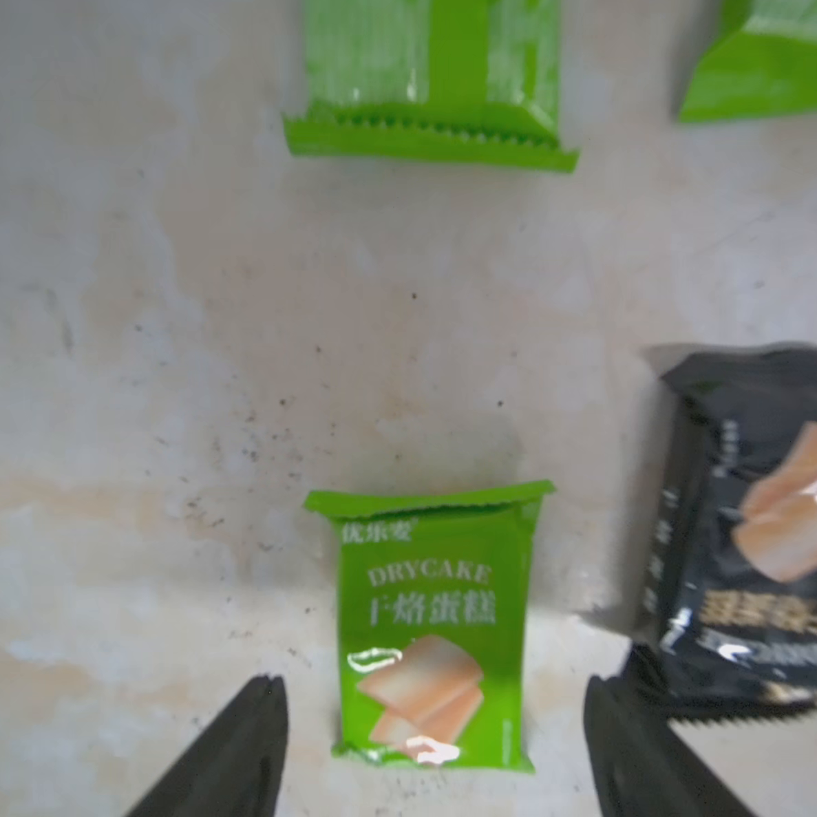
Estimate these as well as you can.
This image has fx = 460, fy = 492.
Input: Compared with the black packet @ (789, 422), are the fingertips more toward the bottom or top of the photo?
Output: bottom
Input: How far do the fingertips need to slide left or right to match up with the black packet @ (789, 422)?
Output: right: 7.6 centimeters
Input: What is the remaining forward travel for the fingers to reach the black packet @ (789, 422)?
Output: 2.1 centimeters
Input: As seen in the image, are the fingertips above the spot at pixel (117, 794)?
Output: yes
